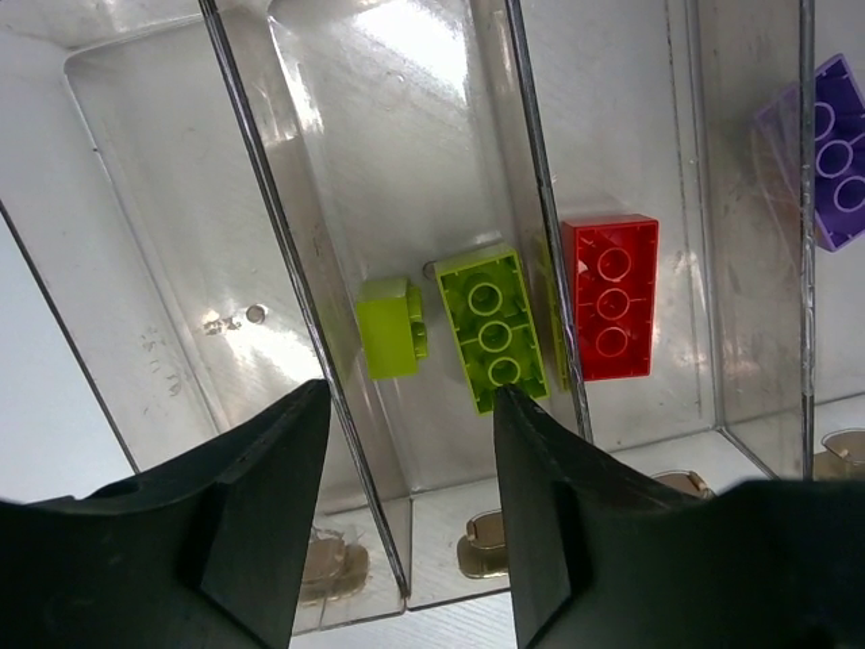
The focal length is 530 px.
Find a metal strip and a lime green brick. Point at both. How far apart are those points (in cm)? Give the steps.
Metal strip: at (223, 53), depth ~ 14.4 cm
Lime green brick: at (481, 284), depth ~ 19.9 cm
Gap in the image plane ~ 9.6 cm
Depth gap = 19.9 - 14.4 = 5.5 cm
Total distance = sqrt(gap in the image plane**2 + depth gap**2) = sqrt(9.6**2 + 5.5**2) = 11.1 cm
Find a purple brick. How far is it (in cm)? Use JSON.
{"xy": [839, 118], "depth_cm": 18.8}
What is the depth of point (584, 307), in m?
0.206
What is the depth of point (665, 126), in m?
0.206
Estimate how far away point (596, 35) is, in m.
0.194
